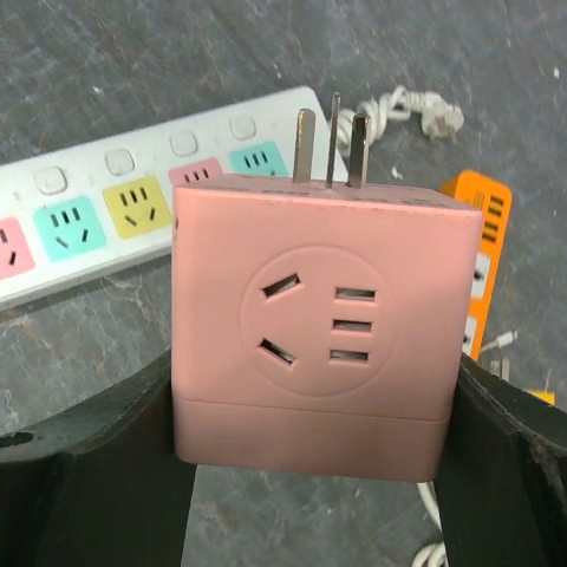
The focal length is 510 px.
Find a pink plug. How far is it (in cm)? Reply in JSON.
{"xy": [323, 271], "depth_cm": 9.6}
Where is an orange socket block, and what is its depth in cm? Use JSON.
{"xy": [476, 189], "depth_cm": 39.3}
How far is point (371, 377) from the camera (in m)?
0.102
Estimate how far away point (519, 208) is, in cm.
44.1
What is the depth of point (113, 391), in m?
0.098
